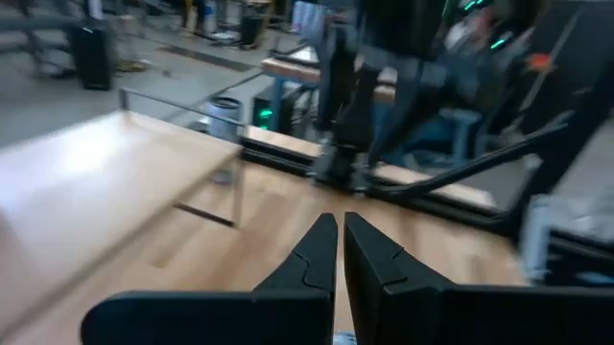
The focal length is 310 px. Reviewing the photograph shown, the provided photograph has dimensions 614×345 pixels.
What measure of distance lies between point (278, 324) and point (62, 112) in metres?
3.175

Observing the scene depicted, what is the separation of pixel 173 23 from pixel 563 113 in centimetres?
593.1

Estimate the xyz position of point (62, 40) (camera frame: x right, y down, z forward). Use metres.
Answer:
(-2.553, -1.396, 3.191)

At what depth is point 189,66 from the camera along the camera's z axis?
4028 millimetres

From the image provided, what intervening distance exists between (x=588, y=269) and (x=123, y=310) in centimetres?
80.8

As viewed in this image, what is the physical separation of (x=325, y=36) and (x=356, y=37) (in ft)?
0.146

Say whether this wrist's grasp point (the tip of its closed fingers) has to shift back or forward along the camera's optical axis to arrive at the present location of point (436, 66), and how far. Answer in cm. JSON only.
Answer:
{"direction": "forward", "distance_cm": 10.4}

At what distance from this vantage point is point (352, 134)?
23.76 inches

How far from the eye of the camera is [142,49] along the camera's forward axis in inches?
168.20

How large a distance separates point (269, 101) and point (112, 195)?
1976 millimetres

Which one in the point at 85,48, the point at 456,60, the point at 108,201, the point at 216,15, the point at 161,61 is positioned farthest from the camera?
the point at 216,15

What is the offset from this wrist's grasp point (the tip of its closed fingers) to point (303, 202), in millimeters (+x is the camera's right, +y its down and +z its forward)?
(-20, 35, 501)

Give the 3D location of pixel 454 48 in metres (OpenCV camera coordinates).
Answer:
(0.099, -0.086, 0.209)

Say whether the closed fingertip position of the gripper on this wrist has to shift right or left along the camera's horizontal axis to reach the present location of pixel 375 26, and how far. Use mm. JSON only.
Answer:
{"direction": "right", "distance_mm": 40}

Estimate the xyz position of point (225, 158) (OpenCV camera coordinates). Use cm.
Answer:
(-10.9, -2.2, 40.8)

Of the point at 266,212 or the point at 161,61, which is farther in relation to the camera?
the point at 161,61

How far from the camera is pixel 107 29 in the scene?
2.888m

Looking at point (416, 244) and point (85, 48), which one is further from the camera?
point (85, 48)

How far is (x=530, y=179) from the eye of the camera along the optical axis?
1.899 ft

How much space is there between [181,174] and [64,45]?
3931 mm

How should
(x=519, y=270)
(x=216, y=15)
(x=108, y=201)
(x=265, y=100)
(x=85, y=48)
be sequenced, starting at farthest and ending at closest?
(x=216, y=15)
(x=85, y=48)
(x=265, y=100)
(x=519, y=270)
(x=108, y=201)

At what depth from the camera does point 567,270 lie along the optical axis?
0.604 meters

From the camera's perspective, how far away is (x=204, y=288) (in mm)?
404

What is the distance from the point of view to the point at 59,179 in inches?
12.20

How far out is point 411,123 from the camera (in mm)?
249

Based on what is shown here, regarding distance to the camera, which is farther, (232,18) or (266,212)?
(232,18)

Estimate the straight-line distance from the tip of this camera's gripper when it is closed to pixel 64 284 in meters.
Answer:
0.222
